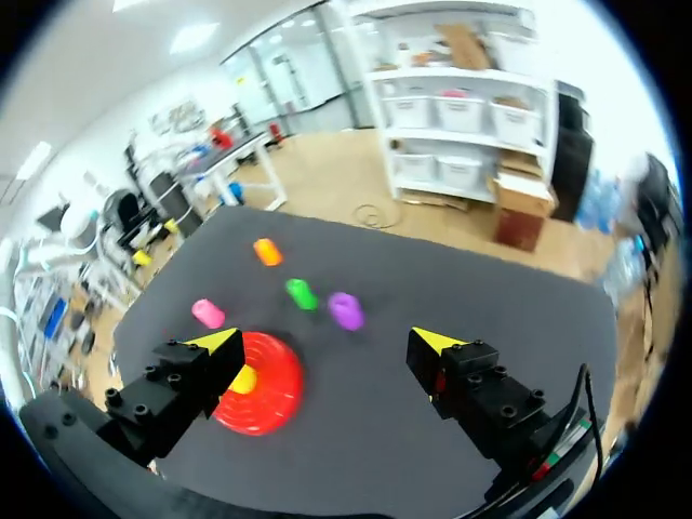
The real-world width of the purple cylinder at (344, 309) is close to 4.4 centimeters.
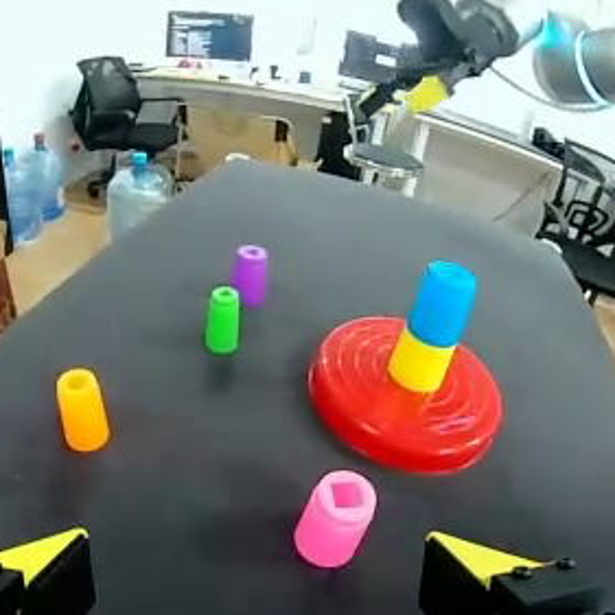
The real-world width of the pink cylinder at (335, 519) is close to 3.7 centimeters.
